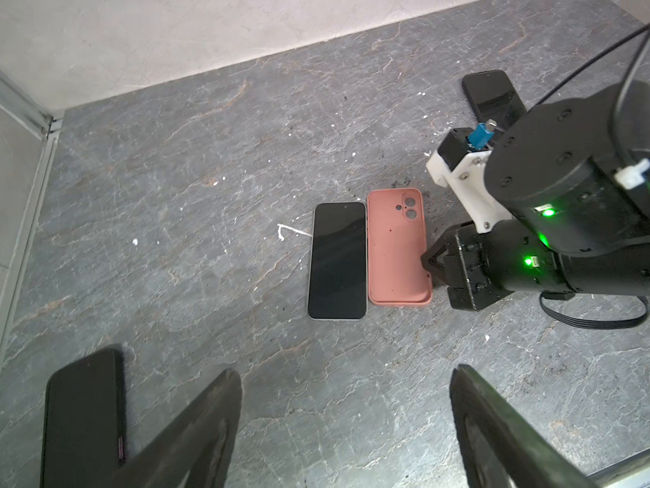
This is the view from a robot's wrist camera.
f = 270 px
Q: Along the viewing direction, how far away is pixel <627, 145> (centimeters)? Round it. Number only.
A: 10
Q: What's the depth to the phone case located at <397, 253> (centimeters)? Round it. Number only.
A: 34
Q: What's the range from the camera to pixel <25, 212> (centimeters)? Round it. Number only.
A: 46
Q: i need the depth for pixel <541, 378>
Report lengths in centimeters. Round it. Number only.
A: 27
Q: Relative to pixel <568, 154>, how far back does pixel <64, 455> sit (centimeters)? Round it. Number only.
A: 18
